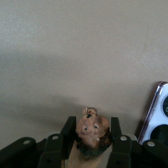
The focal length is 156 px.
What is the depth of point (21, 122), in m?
0.18
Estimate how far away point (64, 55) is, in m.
0.18
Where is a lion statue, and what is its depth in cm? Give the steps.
Location: (92, 132)
Edge pixels: (91, 108), (95, 157)
Size in the image = sqrt((95 - 91)^2 + (157 - 108)^2) = 49 px
Real size: about 4.1 cm
Distance from the camera = focal length * real size / size in the image = 156 * 4.1 / 49 = 13.1 cm
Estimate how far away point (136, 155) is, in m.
0.11
